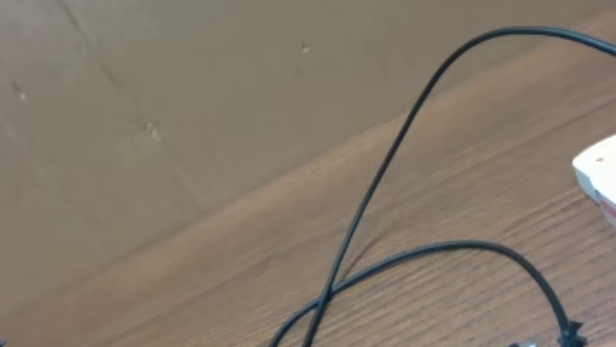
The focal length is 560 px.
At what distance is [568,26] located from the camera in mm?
605

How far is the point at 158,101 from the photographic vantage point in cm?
61.1

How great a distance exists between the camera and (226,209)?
0.648 meters

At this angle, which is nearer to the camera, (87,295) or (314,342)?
(314,342)

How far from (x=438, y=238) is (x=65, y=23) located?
1.418 feet

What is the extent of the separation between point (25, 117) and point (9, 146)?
0.140ft

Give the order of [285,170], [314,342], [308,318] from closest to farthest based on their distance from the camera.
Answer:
1. [314,342]
2. [308,318]
3. [285,170]

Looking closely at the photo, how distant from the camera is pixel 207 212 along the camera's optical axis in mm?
667

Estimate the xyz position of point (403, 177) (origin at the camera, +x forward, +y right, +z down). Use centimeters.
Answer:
(51.4, 8.5, 0.4)

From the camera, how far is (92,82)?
597 mm

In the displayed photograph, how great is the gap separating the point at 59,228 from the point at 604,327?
0.585 m

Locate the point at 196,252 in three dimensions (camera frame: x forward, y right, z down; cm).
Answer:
(59.2, -11.8, 8.4)

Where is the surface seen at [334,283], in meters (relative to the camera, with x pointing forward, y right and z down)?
(0.434, 0.019, 0.084)

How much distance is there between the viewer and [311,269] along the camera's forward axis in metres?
0.464

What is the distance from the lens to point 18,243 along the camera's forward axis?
2.201 ft

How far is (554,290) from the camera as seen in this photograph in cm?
32.9

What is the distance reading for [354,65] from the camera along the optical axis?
608mm

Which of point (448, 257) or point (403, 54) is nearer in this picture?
point (448, 257)

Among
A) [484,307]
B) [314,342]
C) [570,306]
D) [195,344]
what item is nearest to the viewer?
[570,306]

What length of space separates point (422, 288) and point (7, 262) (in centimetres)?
54.2

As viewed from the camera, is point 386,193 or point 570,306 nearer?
point 570,306

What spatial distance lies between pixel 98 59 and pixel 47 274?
0.289 metres

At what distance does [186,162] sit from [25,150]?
185 millimetres
